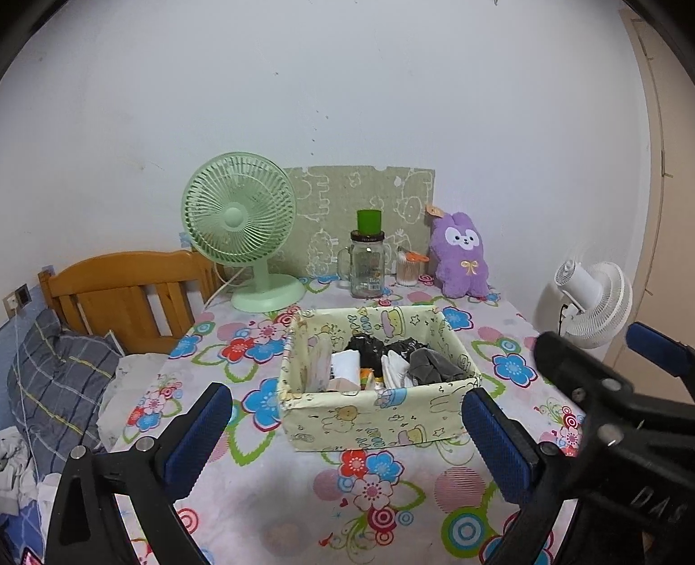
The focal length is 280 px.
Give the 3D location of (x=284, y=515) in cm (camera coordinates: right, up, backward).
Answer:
(-6.1, -22.2, -19.2)

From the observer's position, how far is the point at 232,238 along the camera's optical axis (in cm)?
46.1

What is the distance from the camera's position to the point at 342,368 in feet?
1.021

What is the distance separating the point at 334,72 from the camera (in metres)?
0.540

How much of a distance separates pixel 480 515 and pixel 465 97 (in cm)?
84.0

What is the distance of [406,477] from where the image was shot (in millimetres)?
233

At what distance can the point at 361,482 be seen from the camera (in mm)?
230

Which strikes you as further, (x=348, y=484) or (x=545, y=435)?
(x=545, y=435)

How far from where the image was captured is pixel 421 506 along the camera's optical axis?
0.653ft

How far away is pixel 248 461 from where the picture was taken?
0.250 m

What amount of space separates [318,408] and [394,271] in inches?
21.03

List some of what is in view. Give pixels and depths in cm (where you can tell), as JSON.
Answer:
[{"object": "green fan", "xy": [238, 221], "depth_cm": 44.5}, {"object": "grey cloth", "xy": [432, 367], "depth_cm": 26.1}, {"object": "table", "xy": [306, 509], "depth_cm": 20.0}, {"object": "purple plush", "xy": [461, 257], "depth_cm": 60.6}, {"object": "white roll", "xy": [344, 362], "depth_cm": 32.0}, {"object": "glass jar", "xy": [366, 271]}]

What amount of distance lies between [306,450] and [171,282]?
0.665m

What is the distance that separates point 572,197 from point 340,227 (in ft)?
2.578

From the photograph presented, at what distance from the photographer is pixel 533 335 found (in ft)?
1.509

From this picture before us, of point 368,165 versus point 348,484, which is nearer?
point 348,484

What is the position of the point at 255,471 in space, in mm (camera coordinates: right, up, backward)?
(-101, -203, -238)

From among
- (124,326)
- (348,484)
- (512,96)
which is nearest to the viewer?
(348,484)
